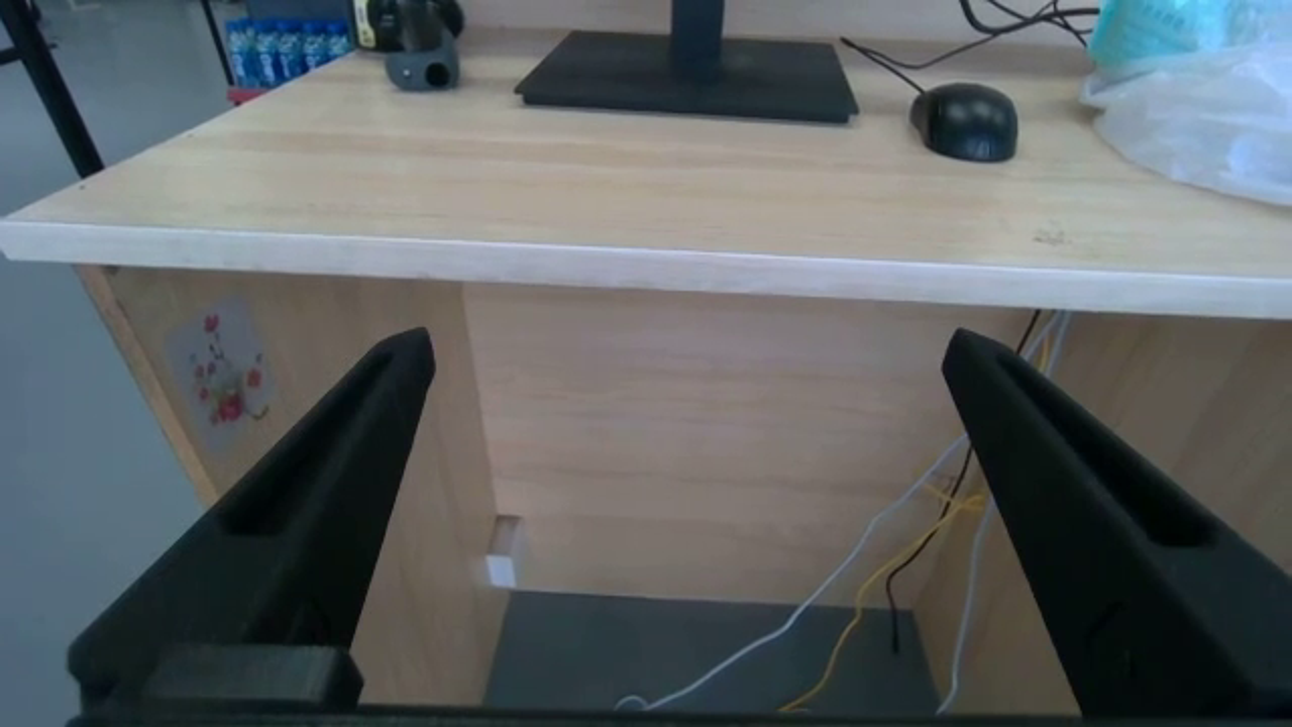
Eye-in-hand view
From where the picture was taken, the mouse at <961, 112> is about 14.9 inches away.
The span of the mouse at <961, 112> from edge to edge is 2.4 inches.
